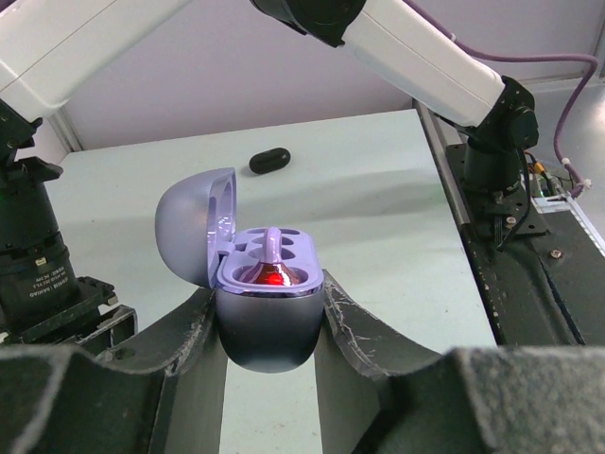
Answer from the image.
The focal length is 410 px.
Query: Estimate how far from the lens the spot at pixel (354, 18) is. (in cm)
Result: Looks like 30.3 centimeters.
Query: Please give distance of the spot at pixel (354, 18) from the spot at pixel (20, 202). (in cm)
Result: Around 27.8 centimeters.
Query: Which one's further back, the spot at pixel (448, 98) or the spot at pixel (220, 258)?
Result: The spot at pixel (448, 98), by depth.
